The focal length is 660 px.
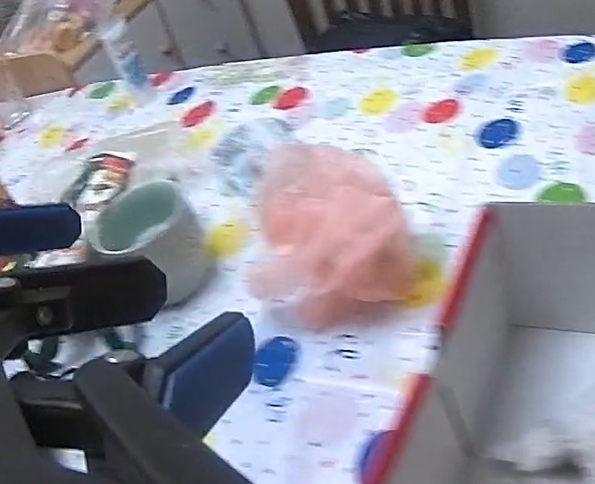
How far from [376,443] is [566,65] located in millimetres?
427

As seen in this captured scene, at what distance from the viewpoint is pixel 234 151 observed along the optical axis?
0.634m

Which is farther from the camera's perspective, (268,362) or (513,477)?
(268,362)

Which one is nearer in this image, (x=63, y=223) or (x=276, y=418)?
(x=63, y=223)

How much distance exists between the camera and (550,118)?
1.803 feet

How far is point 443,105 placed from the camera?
0.623 metres

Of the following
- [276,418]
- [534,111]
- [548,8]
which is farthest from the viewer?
[548,8]

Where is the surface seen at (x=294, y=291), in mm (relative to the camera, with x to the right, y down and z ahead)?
(-2, 33, 450)

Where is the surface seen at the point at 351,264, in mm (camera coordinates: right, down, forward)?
(34, 14, 416)

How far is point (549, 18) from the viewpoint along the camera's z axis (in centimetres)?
127.9

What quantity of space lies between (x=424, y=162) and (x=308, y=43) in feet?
3.293

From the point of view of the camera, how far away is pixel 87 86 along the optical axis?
999 millimetres

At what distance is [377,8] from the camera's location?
4.569 ft

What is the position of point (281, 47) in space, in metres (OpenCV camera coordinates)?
(-0.048, -0.467, 1.576)

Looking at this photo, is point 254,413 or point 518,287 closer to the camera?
point 518,287

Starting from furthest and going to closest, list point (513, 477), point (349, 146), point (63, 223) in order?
point (349, 146) → point (513, 477) → point (63, 223)

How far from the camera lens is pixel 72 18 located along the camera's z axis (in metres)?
1.107

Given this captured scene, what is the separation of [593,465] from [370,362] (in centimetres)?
18.5

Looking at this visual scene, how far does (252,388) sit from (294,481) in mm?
84

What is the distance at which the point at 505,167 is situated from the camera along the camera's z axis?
526mm

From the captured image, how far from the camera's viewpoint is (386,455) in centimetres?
26.3

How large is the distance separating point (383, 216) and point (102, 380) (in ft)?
1.099

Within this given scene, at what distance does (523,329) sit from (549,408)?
6.1 cm
